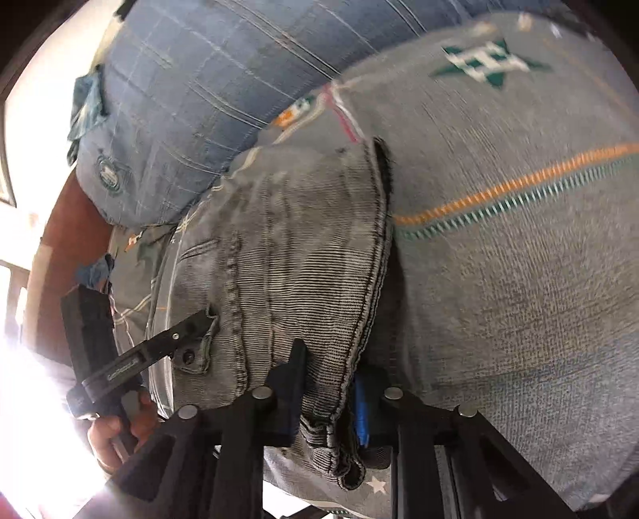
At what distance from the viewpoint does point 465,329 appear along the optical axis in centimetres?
10.5

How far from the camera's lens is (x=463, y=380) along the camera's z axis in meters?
0.098

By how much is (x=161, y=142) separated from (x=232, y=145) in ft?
0.537

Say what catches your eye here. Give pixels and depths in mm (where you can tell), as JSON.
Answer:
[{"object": "button", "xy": [188, 355], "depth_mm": 177}, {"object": "pants", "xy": [292, 260]}]

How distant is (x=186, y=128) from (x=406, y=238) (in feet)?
1.435

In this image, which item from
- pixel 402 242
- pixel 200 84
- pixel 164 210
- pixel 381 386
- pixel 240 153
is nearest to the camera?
pixel 381 386

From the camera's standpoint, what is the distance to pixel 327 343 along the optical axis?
0.113 meters

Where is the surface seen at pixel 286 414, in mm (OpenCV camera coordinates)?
(-12, 47, 73)

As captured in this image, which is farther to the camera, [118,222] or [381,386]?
[118,222]

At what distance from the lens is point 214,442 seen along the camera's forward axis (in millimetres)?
62

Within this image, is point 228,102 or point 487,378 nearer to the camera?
point 487,378

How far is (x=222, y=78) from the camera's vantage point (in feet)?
0.857

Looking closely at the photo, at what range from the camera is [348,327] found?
110 millimetres

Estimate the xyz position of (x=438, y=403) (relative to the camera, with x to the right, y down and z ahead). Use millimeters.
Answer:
(59, 64, 102)

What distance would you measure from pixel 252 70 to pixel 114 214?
65.1 cm

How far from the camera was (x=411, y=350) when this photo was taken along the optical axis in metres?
0.118

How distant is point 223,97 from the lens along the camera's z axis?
0.954 ft

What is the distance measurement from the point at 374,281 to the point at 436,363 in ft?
0.177
